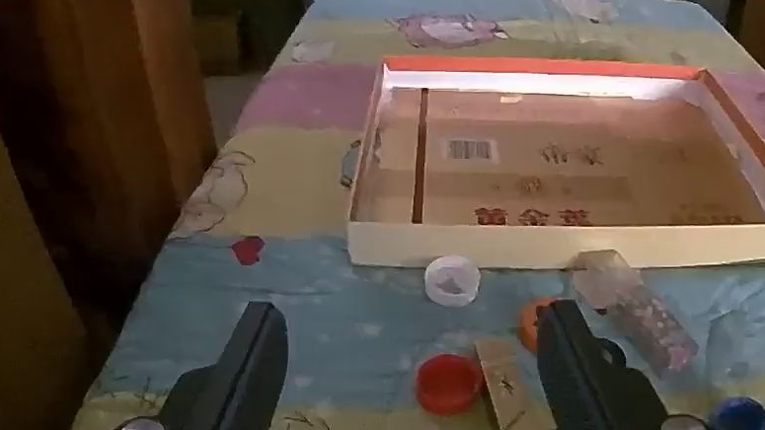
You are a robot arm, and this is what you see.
Horizontally in the image, is the blue cap at x=742, y=418 on the left or the right of the red cap at x=451, y=379? Format: JSON
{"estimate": "right"}
Is the red cap at x=451, y=379 less than 20 mm wide? Format: JSON
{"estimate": false}
